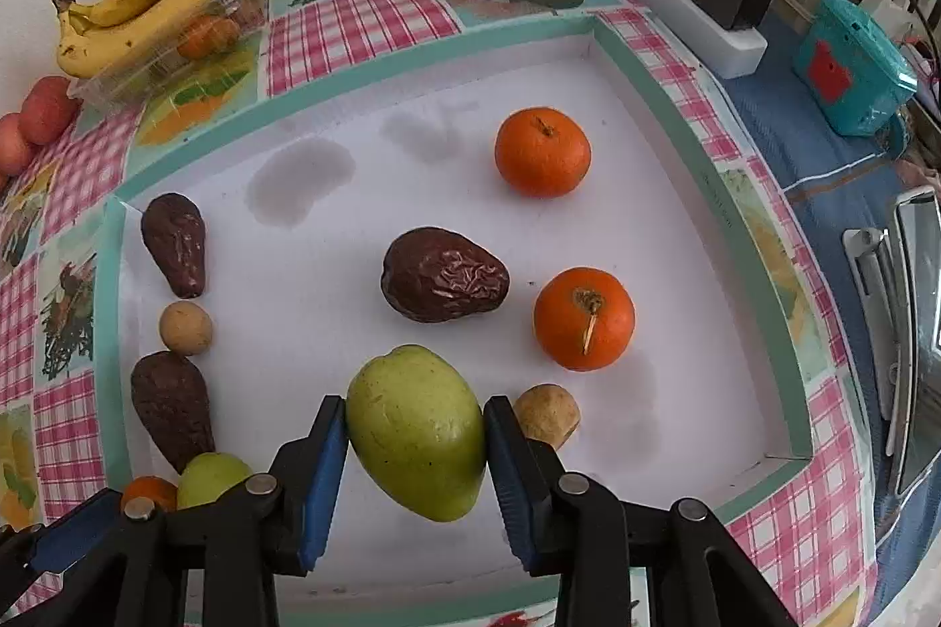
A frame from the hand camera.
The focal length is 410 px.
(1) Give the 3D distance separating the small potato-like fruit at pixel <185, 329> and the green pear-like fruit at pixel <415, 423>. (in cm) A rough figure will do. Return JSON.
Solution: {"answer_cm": 12}
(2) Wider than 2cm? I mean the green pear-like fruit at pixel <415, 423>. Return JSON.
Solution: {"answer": true}
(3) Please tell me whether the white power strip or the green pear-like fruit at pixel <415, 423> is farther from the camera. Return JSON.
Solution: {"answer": "white power strip"}
